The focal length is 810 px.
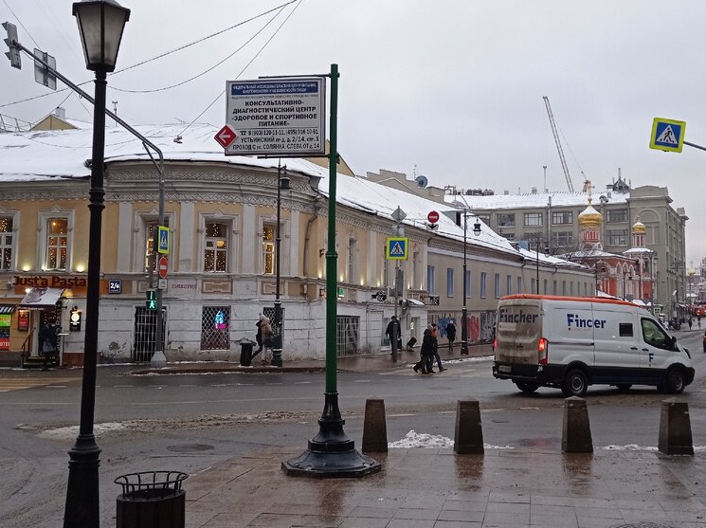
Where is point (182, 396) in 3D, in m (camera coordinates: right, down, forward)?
(-4.40, 3.42, 21.09)

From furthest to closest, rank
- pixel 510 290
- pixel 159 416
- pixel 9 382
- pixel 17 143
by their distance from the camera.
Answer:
1. pixel 510 290
2. pixel 17 143
3. pixel 9 382
4. pixel 159 416

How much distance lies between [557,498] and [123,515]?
16.7 ft

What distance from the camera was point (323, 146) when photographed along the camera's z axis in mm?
10659

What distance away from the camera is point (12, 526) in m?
8.35

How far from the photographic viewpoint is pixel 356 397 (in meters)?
21.0

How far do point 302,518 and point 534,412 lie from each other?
1046 cm

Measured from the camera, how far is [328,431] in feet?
34.1

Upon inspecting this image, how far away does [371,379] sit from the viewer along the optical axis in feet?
90.4

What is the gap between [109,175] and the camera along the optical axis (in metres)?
33.3

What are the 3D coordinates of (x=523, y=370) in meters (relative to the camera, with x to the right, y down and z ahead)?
(4.38, 2.72, 20.85)

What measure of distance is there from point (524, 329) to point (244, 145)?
482 inches

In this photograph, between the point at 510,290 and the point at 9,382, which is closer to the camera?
the point at 9,382

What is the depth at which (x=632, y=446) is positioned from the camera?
42.1ft

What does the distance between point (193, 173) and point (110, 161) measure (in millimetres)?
3542

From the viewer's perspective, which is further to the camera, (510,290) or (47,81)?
(510,290)

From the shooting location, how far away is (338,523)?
25.5 feet

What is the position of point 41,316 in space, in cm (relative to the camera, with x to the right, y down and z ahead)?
(-1286, 214, 3368)

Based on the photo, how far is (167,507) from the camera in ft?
18.4

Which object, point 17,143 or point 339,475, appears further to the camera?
point 17,143

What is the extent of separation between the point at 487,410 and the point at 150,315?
18797 millimetres

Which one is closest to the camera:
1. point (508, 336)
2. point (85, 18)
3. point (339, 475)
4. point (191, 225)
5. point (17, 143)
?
point (85, 18)

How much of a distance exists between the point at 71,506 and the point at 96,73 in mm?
3458
